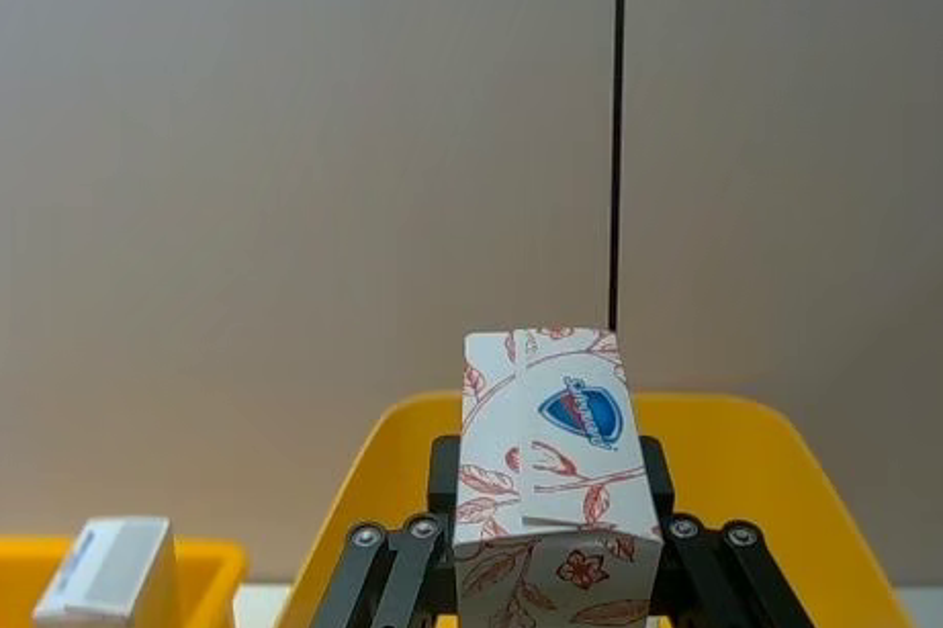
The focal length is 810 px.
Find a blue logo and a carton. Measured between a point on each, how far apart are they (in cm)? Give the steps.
Blue logo: at (588, 412), depth ≈ 15.7 cm
Carton: at (557, 524), depth ≈ 14.0 cm
Difference in the image plane ≈ 1.9 cm
Depth difference = 15.7 − 14.0 = 1.7 cm
Distance = √(difference in the image plane² + depth difference²) = √(1.9² + 1.7²) = 2.5 cm
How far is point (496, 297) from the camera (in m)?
0.407
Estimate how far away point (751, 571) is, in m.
0.142
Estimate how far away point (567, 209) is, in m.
0.391
